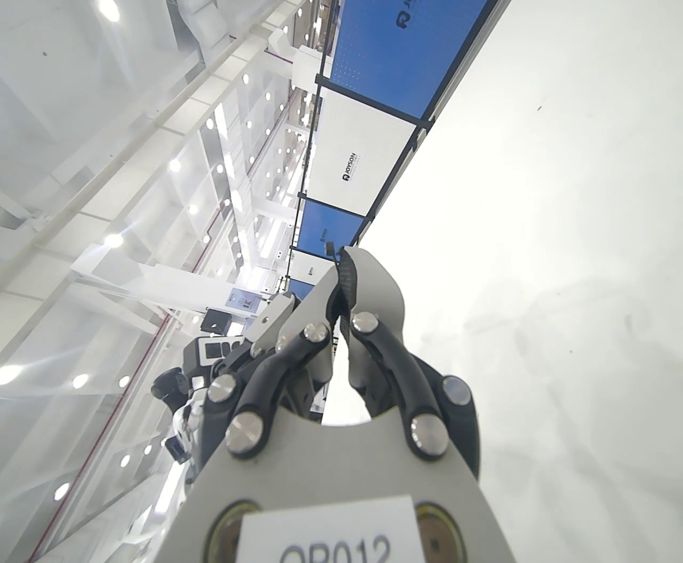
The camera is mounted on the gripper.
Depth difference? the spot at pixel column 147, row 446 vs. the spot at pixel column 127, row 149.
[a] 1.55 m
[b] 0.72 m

a

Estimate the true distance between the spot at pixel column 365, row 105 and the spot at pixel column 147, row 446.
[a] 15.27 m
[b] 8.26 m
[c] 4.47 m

b

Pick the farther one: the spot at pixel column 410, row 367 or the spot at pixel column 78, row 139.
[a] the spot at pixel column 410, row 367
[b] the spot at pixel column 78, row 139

b

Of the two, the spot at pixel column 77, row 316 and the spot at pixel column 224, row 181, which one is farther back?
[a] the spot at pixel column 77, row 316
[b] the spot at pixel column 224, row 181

b

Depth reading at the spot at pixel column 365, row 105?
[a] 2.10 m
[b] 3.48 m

a

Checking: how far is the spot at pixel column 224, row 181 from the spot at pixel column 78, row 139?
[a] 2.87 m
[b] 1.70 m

a

